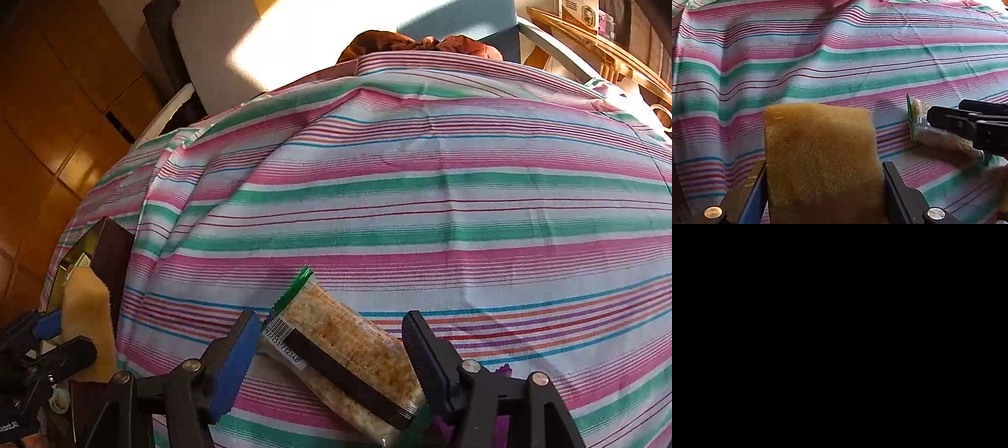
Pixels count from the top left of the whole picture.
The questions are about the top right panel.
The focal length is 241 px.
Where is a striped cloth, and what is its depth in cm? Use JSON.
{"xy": [864, 63], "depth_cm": 28.3}
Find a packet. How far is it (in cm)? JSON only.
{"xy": [927, 130], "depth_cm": 21.6}
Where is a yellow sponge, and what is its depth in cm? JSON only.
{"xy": [821, 177], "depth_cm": 10.3}
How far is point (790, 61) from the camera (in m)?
0.262
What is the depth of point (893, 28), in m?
0.340
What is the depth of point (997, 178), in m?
0.222
